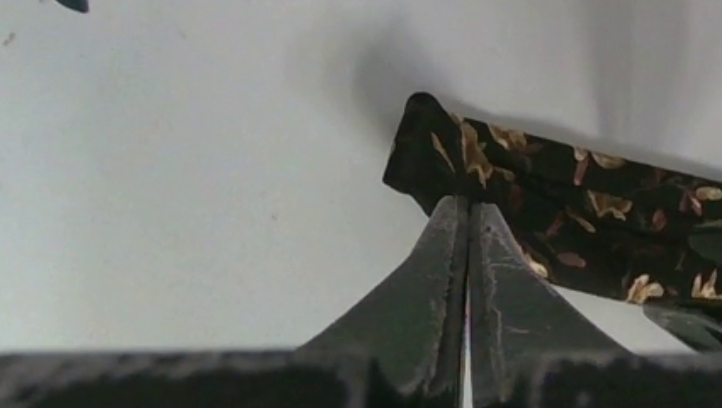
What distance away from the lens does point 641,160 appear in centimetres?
32.5

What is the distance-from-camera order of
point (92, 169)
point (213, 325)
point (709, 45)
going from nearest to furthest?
point (92, 169), point (213, 325), point (709, 45)

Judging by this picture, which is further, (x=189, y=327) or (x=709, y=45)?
(x=709, y=45)

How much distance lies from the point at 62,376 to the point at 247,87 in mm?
217

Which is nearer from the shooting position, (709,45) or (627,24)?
(627,24)

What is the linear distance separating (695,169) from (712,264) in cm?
4.7

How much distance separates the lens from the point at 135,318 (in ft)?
0.80

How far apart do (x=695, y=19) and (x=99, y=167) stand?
0.27 m

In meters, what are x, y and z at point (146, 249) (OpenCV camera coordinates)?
(-0.065, 0.013, 0.243)

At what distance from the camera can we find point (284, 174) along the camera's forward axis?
0.845ft

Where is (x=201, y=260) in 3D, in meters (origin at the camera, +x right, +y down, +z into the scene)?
(-0.050, 0.018, 0.250)

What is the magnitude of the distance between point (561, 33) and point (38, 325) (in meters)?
0.22

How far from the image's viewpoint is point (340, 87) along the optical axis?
261mm

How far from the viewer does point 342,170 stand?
266mm

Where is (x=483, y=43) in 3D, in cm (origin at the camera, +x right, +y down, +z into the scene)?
(4.9, -6.4, 28.3)

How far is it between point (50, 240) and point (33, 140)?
0.03 metres

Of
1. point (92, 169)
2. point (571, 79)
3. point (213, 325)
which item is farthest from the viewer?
point (571, 79)

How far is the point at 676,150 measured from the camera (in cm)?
33.4

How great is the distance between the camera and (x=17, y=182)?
226 mm

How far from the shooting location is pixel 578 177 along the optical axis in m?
0.30

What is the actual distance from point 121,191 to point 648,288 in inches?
8.80

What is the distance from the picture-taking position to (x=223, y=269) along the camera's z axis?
9.97 inches

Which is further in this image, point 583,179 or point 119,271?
point 583,179
